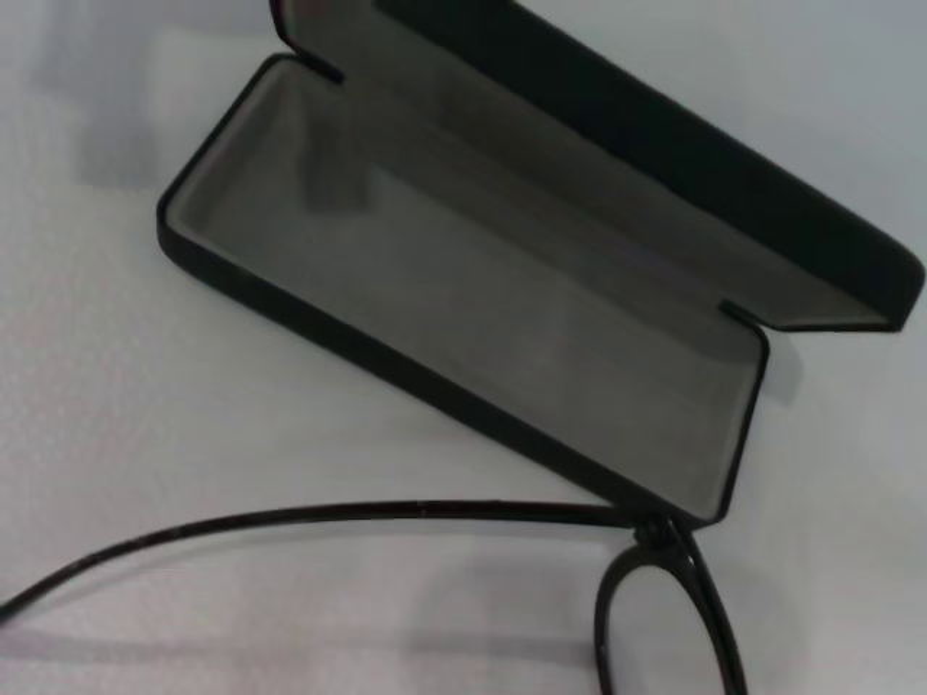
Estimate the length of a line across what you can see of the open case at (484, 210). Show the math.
True span ≈ 18.3 cm
Endpoints: (250, 81), (765, 365)
Apparent span = √((765 − 250)² + (365 − 81)²) = 588 px
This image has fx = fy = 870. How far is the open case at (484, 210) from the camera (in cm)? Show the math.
Depth = focal length × true span / apparent span = 870 × 18.3 / 588 = 27.1 cm
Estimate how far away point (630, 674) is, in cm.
24.3
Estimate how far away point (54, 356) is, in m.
0.218
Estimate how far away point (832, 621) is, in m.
0.271
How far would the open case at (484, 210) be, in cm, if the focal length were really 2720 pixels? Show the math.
Depth = focal length × true span / apparent span = 2720 × 18.3 / 588 = 84.7 cm
